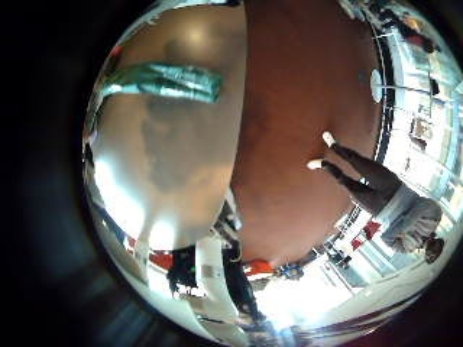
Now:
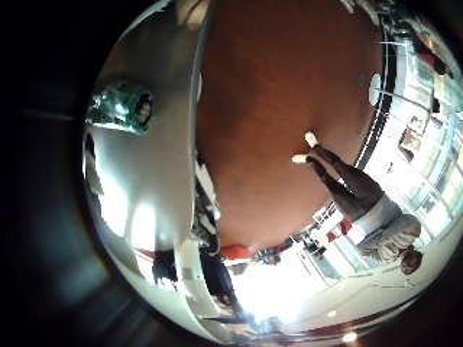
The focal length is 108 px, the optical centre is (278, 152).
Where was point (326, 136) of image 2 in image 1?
[338, 139]
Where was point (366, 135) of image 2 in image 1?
[377, 133]
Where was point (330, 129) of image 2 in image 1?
[341, 132]
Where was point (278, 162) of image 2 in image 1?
[294, 170]
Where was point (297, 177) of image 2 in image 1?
[315, 185]
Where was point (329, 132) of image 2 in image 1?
[341, 134]
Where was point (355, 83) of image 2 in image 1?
[356, 83]
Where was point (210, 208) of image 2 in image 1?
[231, 218]
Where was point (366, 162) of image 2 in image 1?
[383, 161]
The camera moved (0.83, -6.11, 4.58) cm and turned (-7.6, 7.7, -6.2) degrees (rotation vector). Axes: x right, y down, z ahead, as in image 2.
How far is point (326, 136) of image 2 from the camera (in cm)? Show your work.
In image 1: (338, 139)
Lens distortion: too large to triangulate
Depth ≈ 132.8 cm
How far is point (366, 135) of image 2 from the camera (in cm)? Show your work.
In image 1: (377, 133)
Lens distortion: too large to triangulate
Depth ≈ 191.8 cm
